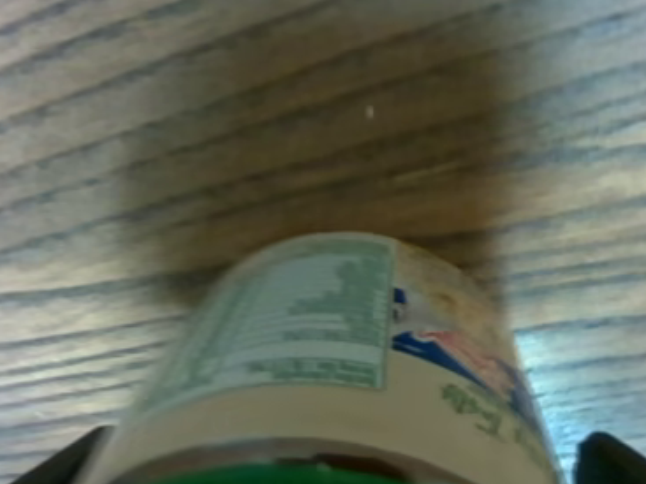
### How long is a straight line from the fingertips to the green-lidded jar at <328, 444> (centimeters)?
About 3.8 cm.

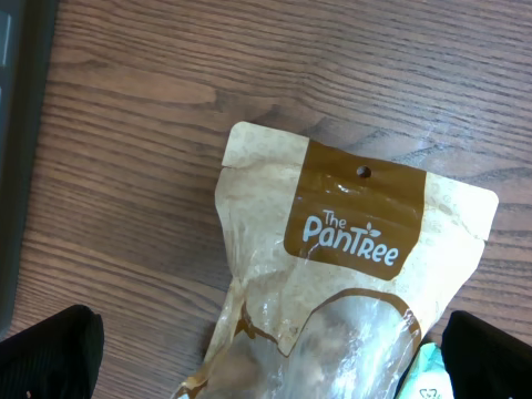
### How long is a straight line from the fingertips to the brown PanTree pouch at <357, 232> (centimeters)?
About 10.0 cm.

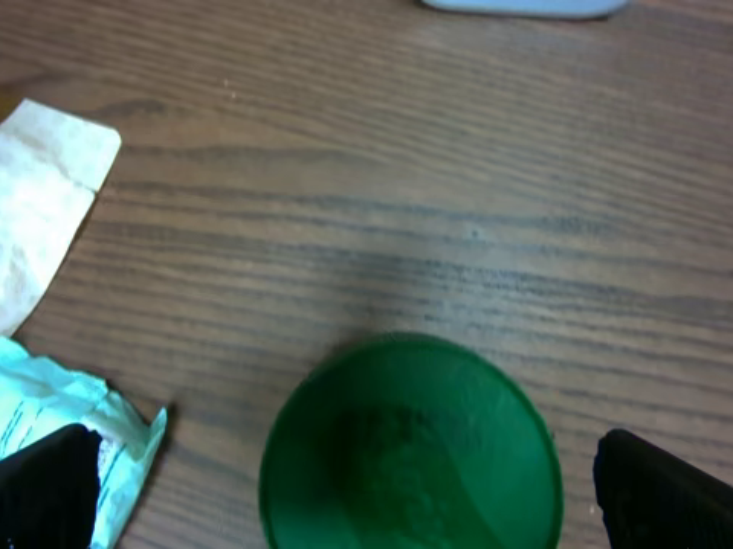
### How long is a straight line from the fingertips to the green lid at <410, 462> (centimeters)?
About 1.7 cm.

